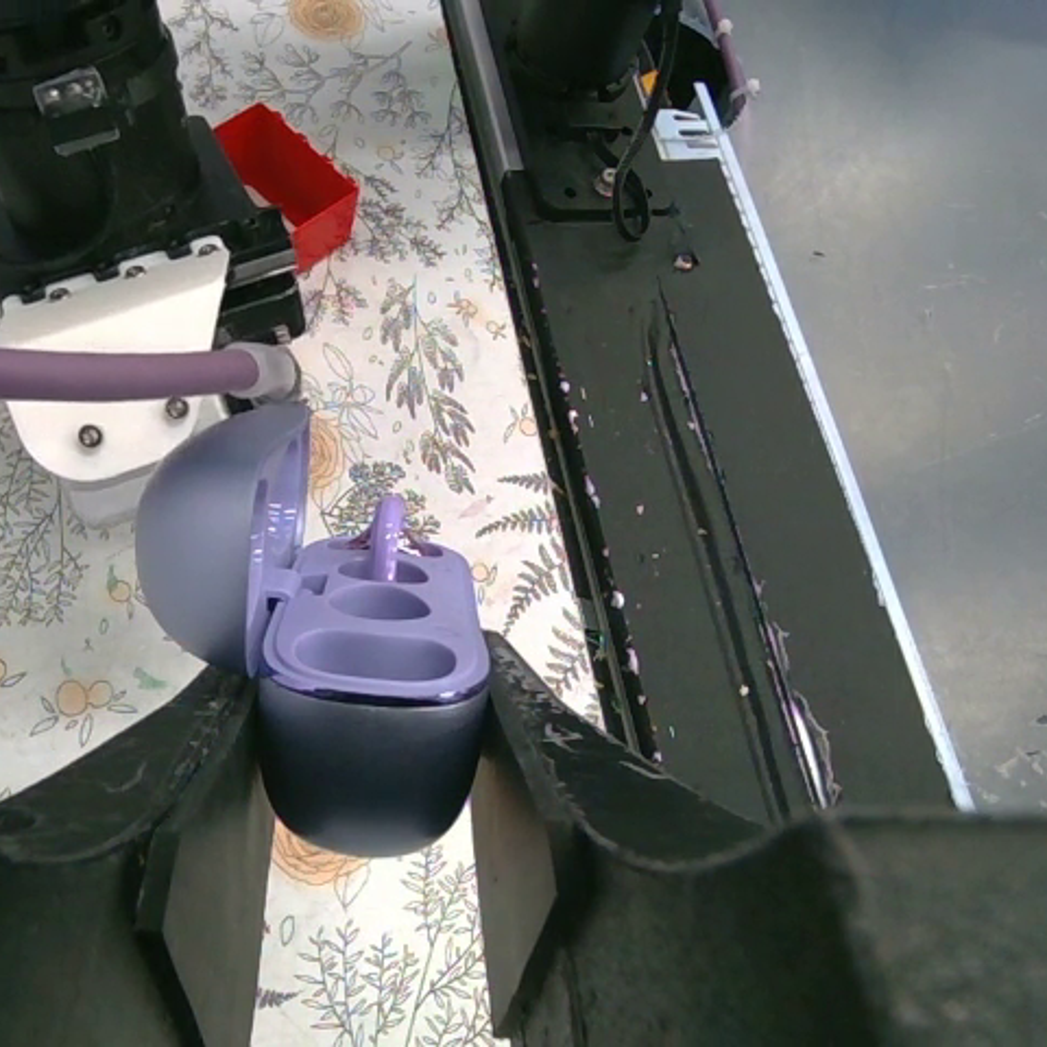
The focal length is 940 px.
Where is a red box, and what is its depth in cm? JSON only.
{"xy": [289, 173], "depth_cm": 42.4}
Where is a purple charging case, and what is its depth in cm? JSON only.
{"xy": [339, 616], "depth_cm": 11.4}
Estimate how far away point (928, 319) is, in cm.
46.9
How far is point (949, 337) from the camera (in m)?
0.467
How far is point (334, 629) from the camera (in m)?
0.110
